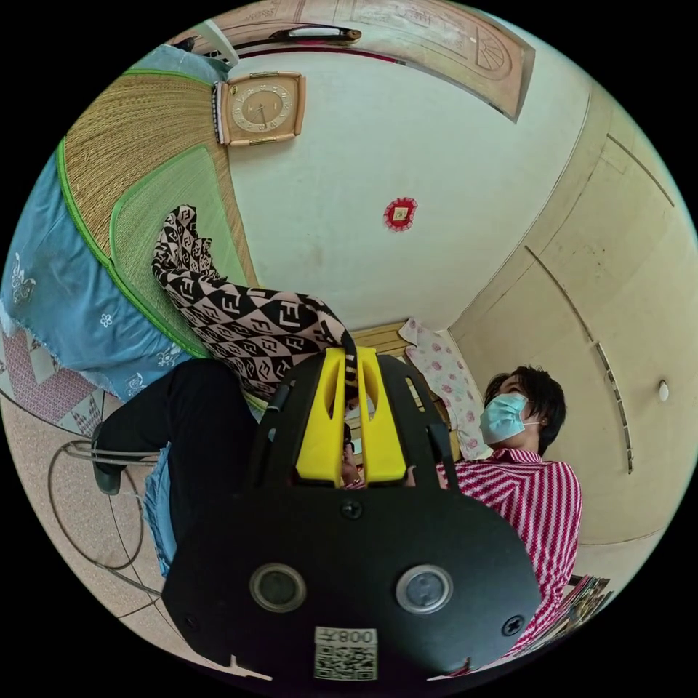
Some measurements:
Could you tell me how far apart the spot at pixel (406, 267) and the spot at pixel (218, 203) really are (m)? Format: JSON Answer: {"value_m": 1.60}
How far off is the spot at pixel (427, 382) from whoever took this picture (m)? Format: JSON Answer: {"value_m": 2.11}
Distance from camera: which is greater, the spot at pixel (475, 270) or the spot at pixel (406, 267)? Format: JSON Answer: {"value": "spot at pixel (475, 270)"}
